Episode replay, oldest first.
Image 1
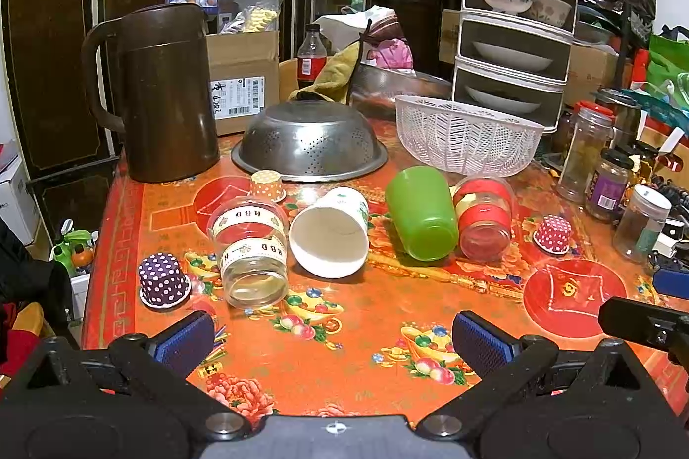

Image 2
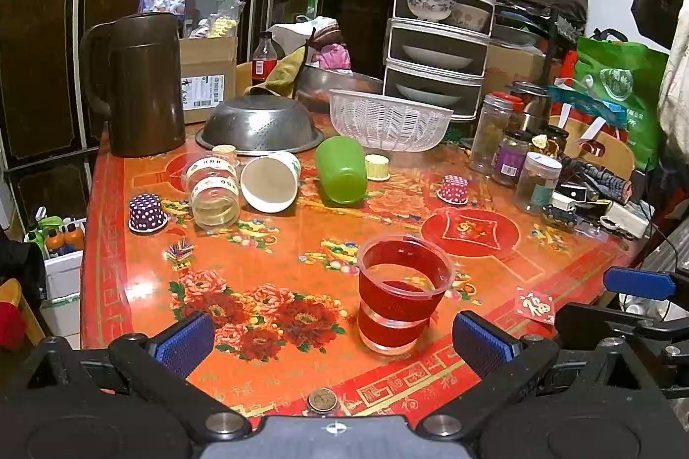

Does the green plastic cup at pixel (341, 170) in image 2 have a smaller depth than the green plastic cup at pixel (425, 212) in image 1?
No
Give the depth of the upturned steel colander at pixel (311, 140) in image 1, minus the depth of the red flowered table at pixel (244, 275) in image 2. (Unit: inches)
6.2
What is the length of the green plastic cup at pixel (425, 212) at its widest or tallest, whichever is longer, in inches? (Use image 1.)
3.9
